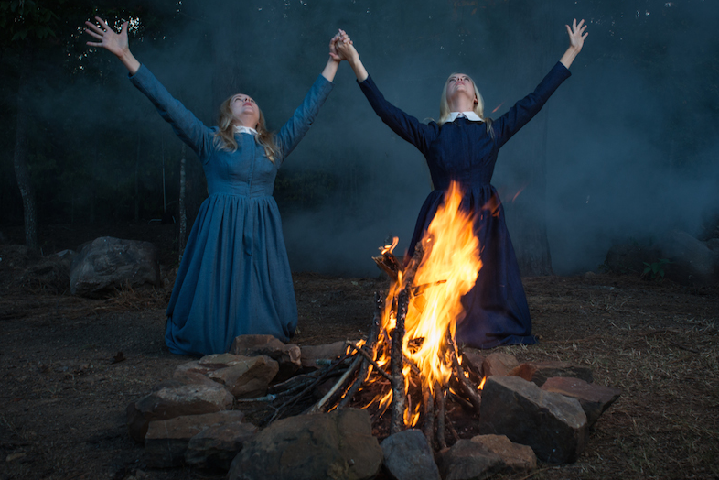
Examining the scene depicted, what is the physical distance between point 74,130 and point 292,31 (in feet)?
31.2

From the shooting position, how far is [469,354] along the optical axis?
2.48 metres

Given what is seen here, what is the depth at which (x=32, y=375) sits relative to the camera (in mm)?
2719

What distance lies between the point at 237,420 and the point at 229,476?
1.28 feet

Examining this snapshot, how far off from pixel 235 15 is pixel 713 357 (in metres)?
5.87

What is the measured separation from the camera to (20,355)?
3119 mm

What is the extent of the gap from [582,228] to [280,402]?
7159mm

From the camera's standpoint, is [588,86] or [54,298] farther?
[588,86]

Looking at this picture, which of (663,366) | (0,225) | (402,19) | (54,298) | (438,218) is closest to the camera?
(663,366)

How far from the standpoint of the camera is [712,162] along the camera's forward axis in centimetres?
992

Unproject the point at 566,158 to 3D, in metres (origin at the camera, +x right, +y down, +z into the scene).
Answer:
(3.64, -1.43, 9.07)

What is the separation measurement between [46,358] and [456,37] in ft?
24.2

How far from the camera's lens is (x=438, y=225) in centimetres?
298

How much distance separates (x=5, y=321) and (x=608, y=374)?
4468mm

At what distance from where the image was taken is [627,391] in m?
2.25

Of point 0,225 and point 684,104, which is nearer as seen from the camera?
point 684,104

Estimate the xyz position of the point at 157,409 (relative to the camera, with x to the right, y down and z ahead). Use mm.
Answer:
(-729, 614, 1845)

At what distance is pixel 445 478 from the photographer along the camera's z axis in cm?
154

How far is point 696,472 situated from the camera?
1.55 metres

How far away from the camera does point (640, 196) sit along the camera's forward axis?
9.28 meters

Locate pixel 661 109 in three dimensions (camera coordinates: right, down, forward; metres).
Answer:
(5.74, -2.47, 9.84)

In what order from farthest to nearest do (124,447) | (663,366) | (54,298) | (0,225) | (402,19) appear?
(0,225), (402,19), (54,298), (663,366), (124,447)
